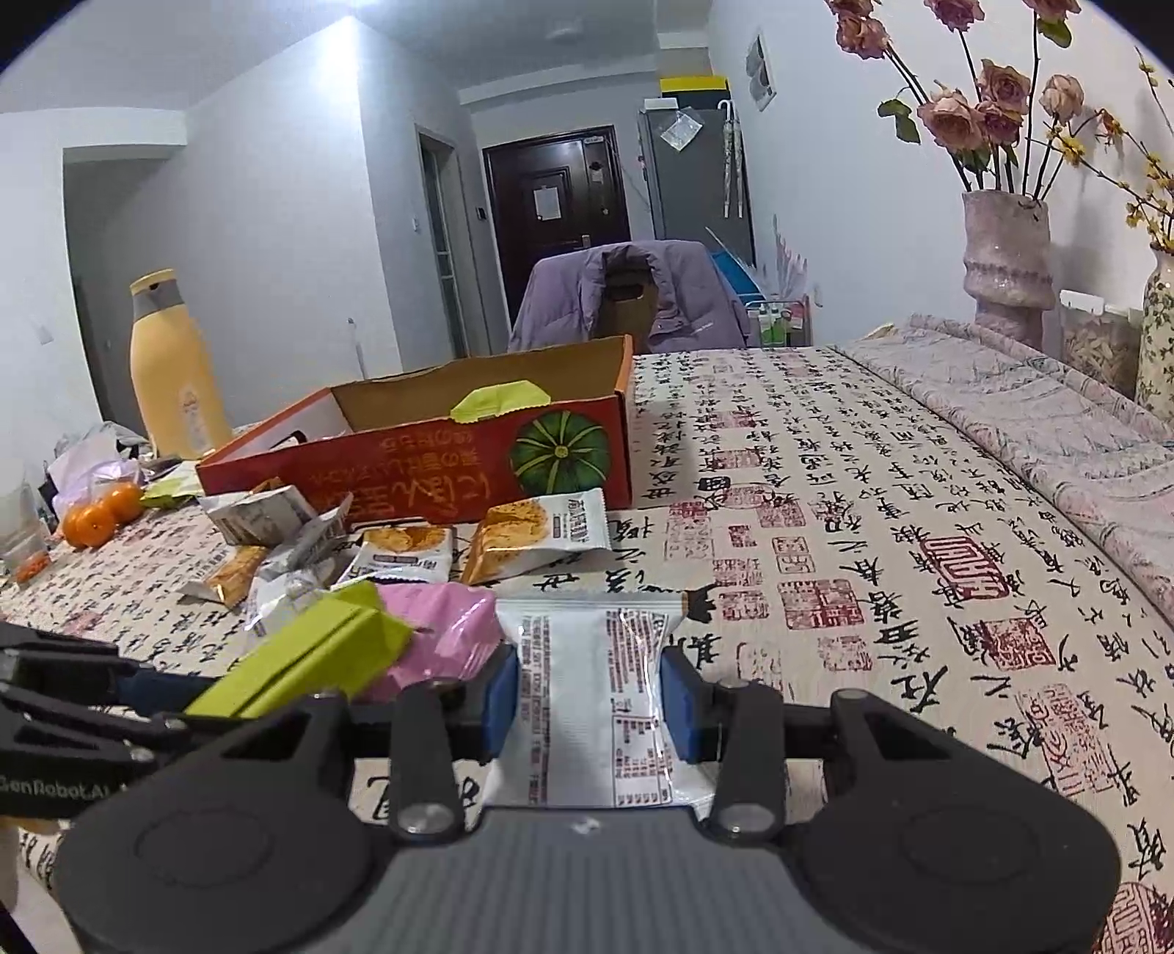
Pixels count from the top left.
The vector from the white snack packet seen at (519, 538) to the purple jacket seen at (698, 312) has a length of 1.093m.
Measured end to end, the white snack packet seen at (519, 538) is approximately 0.076m.
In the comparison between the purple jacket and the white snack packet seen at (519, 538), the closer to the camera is the white snack packet.
